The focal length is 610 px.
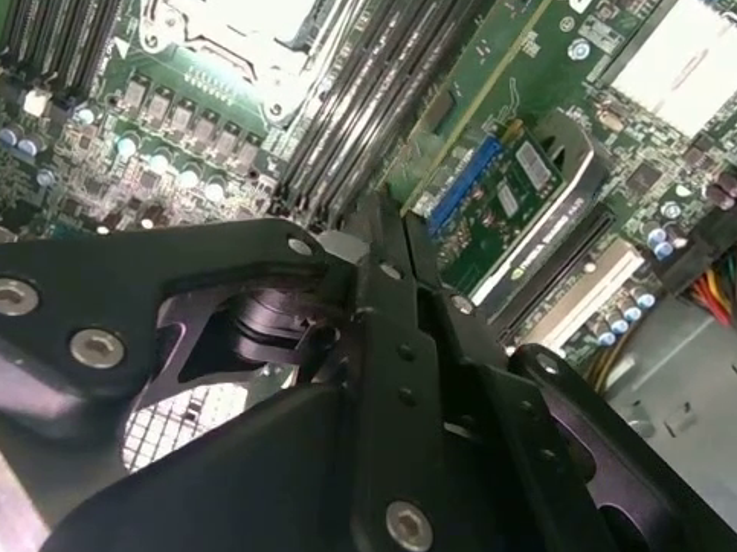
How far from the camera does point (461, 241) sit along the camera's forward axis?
0.241 metres

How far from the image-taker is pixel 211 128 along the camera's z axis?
0.251 meters

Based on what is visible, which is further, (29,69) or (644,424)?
(644,424)

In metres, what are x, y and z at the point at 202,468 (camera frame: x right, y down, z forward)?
(-0.019, 0.022, 0.068)

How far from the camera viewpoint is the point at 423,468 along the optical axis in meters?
0.075

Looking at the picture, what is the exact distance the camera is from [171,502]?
0.063 metres

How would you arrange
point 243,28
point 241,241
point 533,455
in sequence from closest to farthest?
point 533,455, point 241,241, point 243,28

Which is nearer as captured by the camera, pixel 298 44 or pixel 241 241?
pixel 241 241

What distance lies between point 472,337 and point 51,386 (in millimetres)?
80

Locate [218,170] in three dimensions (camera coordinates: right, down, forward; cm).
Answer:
(-6.7, -4.7, 26.7)

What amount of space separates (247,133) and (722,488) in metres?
0.237

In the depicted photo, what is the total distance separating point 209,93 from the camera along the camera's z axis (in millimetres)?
248

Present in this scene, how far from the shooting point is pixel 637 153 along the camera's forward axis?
0.263 m

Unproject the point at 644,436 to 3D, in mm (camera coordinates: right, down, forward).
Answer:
(125, 73, 278)

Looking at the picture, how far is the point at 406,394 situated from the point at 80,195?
0.784 feet

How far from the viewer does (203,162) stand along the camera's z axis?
0.868ft

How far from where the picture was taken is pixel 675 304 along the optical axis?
296mm

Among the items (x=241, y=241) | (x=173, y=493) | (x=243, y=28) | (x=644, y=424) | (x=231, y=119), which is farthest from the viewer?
(x=644, y=424)

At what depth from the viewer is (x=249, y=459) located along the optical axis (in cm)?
7.3

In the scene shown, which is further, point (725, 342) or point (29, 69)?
point (725, 342)

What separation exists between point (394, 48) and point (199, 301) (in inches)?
6.78

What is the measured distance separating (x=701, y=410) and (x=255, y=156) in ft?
0.722

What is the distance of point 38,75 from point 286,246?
183 mm
